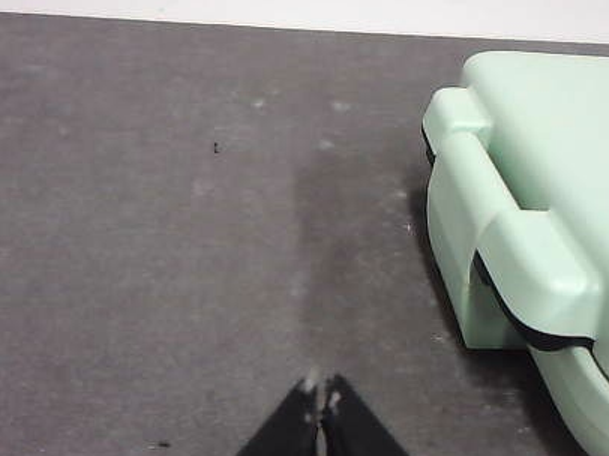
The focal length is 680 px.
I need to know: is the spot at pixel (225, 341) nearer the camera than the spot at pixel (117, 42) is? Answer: Yes.
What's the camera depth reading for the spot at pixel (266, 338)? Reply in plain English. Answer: About 30.3 cm.
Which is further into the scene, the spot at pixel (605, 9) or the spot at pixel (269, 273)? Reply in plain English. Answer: Probably the spot at pixel (605, 9).
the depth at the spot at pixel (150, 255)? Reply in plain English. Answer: I'd estimate 35.0 cm.
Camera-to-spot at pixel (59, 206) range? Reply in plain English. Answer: I'd say 38.5 cm.
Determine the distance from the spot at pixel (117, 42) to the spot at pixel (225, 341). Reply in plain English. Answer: roughly 41.0 cm
